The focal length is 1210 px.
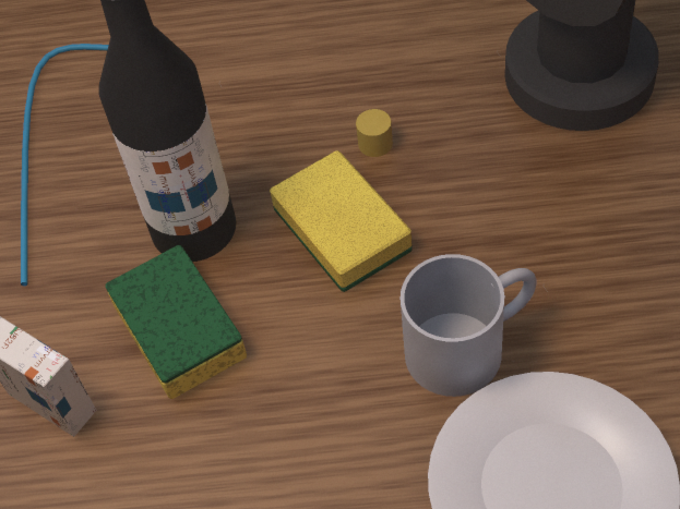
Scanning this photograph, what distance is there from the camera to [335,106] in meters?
1.12

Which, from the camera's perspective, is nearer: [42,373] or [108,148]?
[42,373]

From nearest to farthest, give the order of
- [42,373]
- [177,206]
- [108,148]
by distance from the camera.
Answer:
[42,373] → [177,206] → [108,148]

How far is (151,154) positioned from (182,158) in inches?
1.01

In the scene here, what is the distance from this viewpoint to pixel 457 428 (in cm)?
91.3

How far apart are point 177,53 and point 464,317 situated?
31.1 centimetres

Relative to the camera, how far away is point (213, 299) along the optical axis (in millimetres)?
975

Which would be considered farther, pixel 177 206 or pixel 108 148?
pixel 108 148

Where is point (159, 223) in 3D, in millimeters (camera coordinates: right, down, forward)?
(-149, -25, 998)

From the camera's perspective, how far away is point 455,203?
1.05 metres

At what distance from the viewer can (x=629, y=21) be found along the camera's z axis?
3.379 ft

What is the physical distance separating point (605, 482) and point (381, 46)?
485 millimetres

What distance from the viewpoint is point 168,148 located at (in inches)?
36.02

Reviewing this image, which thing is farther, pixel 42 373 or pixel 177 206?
pixel 177 206

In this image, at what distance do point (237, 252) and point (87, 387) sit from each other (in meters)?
0.17

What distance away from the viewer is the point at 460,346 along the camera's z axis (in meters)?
0.88

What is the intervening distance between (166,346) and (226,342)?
0.158 ft

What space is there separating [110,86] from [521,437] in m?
0.40

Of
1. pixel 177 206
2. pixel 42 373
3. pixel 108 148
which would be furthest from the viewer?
pixel 108 148

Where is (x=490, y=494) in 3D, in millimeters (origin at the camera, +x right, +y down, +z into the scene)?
(111, 177, 891)

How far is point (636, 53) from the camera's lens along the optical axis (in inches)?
42.65

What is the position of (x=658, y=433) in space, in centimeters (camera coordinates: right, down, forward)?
(23.6, 13.2, 89.6)

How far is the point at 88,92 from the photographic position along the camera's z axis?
116.3cm
